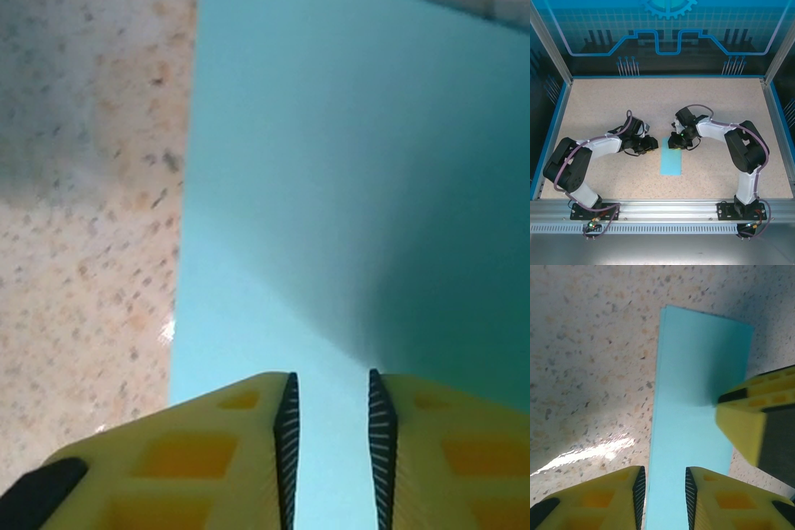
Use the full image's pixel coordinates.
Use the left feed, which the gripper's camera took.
jaw alignment to the paper at [468, 228] (centimeters; count right and up as positive):
[2.0, 2.9]
